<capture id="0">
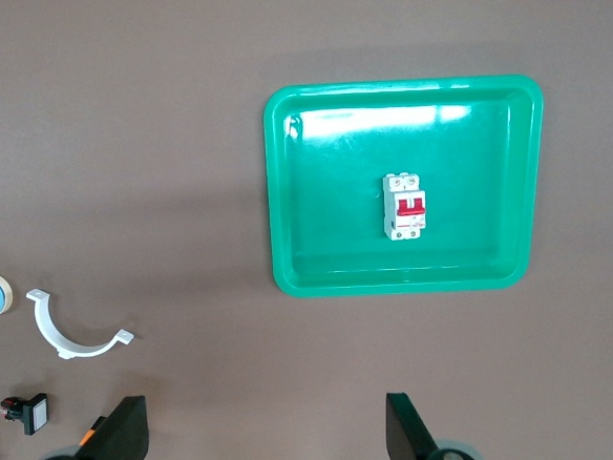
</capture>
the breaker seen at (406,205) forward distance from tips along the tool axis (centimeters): 31.3
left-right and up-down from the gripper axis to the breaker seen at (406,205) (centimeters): 14.4 to the right; 8.0 up
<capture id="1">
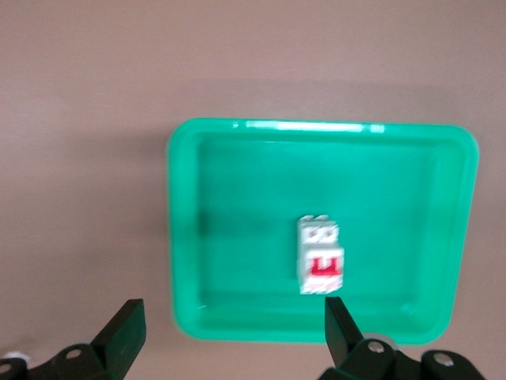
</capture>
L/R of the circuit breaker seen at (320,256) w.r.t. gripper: right
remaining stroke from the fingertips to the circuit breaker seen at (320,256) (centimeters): 14.3
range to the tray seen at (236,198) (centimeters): 36.2
